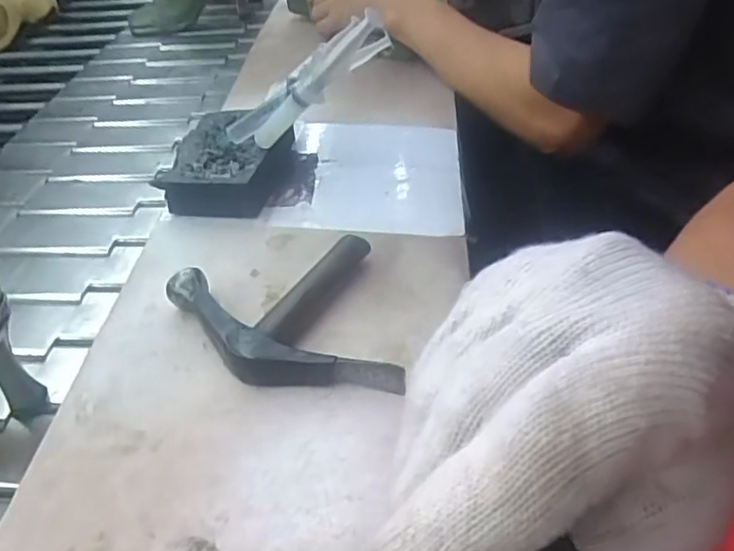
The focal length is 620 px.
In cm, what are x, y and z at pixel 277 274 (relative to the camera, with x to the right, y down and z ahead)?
(-6.5, -0.1, 45.0)

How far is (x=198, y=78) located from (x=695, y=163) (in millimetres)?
658

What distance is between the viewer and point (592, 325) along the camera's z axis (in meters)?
0.15

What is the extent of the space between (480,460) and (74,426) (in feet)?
0.97

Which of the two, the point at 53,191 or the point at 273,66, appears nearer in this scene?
the point at 53,191

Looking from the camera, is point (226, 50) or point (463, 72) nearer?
point (463, 72)

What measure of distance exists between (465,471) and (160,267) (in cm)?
37.0

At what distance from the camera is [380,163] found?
1.817ft

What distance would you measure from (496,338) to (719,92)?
618mm

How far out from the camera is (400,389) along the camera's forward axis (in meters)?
0.36

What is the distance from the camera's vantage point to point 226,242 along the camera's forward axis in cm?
48.0

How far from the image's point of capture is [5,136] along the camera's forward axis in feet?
2.58

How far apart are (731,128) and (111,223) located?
0.66 m

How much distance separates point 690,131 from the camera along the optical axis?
0.67 meters

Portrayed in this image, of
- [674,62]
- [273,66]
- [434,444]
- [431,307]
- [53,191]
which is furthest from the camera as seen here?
[273,66]

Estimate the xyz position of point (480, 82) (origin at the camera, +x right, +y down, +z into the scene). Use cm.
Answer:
(13.0, -22.2, 71.5)

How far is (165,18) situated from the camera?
104.4 cm

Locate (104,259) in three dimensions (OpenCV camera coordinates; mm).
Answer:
(-241, -15, 563)

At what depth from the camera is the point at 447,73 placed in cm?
72.2

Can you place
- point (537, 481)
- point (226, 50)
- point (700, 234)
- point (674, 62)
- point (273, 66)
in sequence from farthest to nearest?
point (226, 50) > point (273, 66) > point (674, 62) > point (700, 234) > point (537, 481)

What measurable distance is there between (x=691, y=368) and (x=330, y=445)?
23.5 centimetres

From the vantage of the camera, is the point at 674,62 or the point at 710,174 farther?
the point at 710,174

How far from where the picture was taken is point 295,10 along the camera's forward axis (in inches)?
34.12
